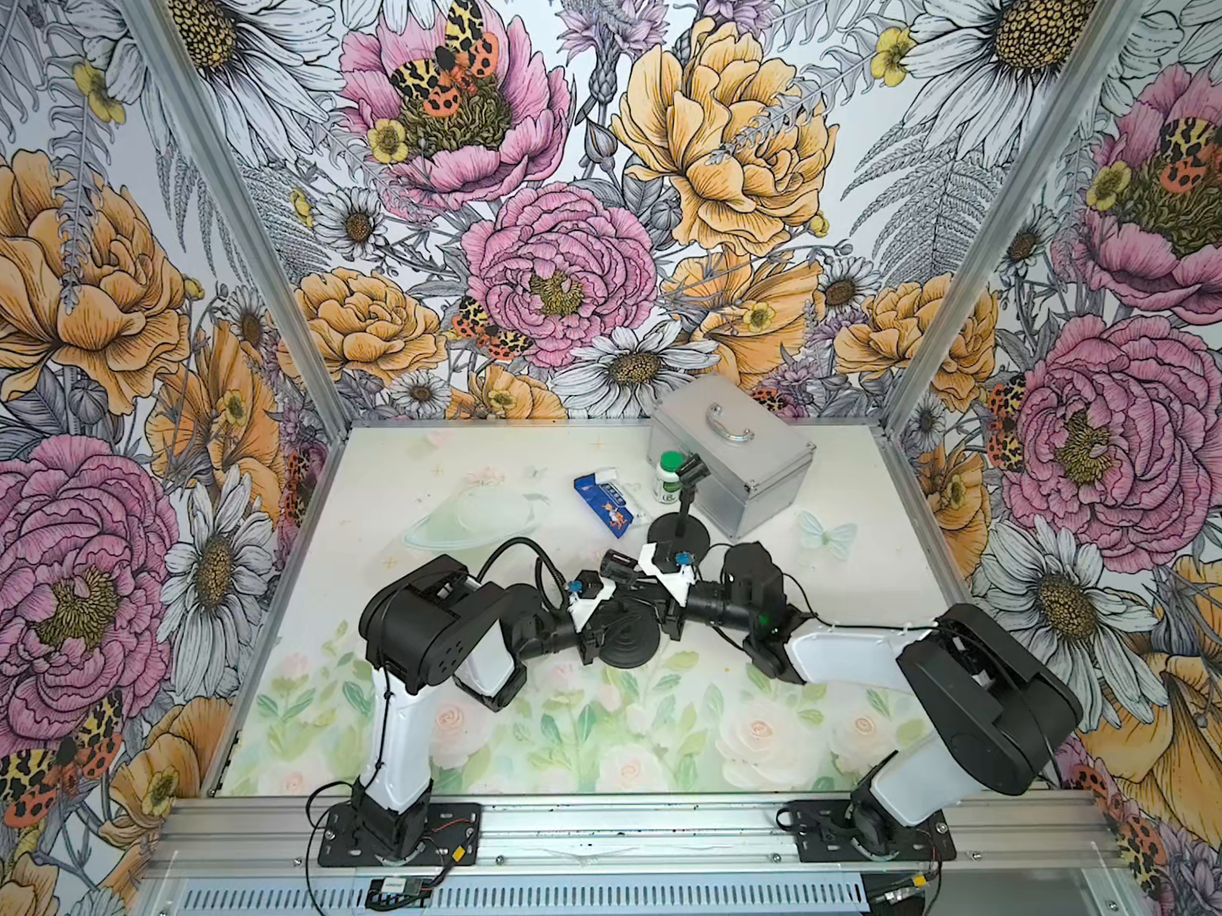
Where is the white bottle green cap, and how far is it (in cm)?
(666, 488), 107.2 cm
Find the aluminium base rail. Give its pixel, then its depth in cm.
(726, 837), 76.9 cm
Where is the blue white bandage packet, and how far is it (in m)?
(602, 489), 1.079 m
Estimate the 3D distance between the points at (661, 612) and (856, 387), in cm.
73.1
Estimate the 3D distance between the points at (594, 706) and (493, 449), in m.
0.568
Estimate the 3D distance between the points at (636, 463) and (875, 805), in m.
0.694
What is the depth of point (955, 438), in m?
1.067
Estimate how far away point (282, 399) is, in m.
1.056
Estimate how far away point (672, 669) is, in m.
0.908
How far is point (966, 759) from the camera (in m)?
0.481
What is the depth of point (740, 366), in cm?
117.2
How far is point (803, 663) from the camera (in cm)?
65.0
